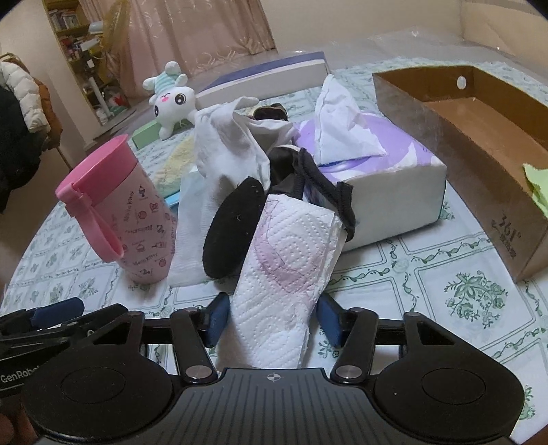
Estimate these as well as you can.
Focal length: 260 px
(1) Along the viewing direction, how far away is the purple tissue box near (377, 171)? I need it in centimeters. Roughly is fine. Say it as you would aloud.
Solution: fifteen centimetres
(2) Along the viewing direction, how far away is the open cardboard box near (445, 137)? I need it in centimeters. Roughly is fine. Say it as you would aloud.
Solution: eighteen centimetres
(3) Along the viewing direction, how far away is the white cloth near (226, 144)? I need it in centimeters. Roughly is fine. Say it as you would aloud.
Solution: twenty-one centimetres
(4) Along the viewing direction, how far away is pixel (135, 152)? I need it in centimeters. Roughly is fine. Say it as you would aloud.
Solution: sixty centimetres
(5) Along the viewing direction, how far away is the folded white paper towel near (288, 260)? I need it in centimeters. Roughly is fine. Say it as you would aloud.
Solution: fourteen centimetres
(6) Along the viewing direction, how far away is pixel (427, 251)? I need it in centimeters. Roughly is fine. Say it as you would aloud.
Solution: seventeen centimetres
